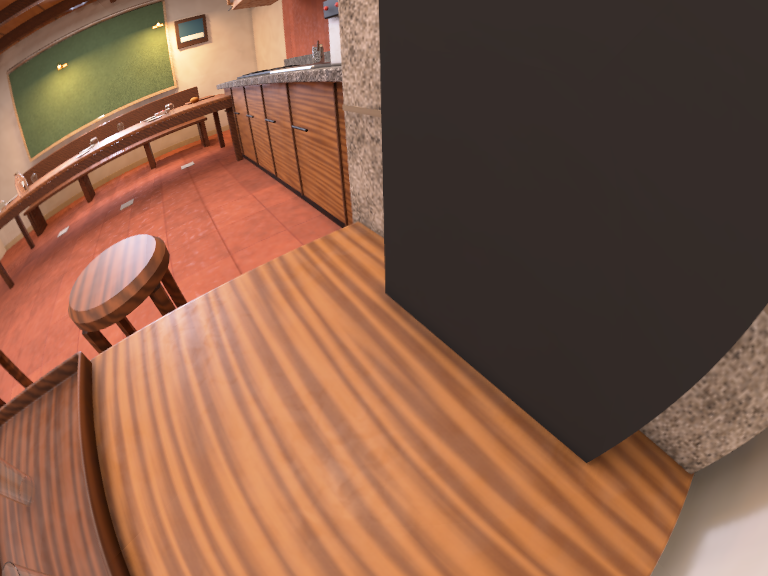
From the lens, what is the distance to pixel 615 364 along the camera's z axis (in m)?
0.21

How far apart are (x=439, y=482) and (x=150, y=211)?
311.1cm

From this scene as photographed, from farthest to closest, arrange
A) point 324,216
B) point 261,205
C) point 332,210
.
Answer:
point 261,205
point 324,216
point 332,210

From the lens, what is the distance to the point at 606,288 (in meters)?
0.20

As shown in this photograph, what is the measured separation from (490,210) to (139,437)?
532 millimetres

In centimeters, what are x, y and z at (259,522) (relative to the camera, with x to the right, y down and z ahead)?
(-13.7, 25.8, 24.6)

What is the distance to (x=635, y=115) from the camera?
121mm

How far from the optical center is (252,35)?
367.7 cm

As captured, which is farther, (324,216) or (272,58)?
(272,58)

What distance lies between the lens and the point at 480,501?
0.27 metres

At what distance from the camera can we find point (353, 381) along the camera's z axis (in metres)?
0.39

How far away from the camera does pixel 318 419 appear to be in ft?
1.14

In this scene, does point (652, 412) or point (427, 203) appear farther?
point (427, 203)

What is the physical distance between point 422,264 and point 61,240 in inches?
165.86

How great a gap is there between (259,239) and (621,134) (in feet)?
6.02

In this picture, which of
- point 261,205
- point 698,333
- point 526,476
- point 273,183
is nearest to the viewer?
point 698,333

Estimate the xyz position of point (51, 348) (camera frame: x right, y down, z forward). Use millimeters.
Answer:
(-2076, 378, 1046)

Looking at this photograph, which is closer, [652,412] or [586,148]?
[586,148]

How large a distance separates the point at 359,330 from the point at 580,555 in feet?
1.42

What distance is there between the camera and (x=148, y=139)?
9.999 ft

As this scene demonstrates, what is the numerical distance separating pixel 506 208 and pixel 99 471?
2.009 ft

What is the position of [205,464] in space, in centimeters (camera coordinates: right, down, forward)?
(-22.2, 22.0, 28.9)

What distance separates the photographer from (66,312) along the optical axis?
1.27 m
